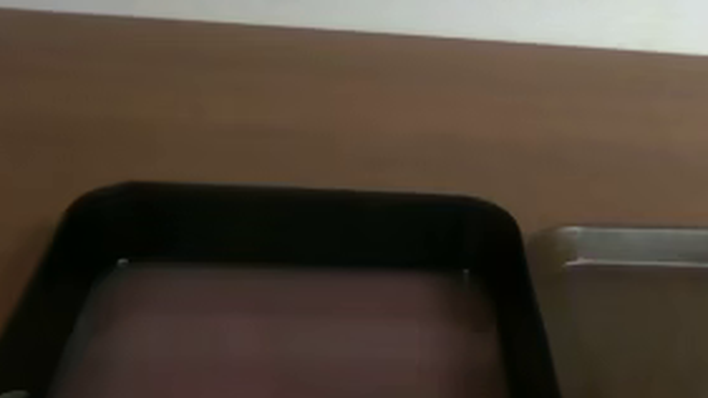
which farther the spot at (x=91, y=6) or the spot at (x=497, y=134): spot at (x=91, y=6)
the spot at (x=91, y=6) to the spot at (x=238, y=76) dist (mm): 149
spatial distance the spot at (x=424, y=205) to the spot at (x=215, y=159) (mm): 144
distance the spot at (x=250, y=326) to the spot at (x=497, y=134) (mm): 217
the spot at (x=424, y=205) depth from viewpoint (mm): 368
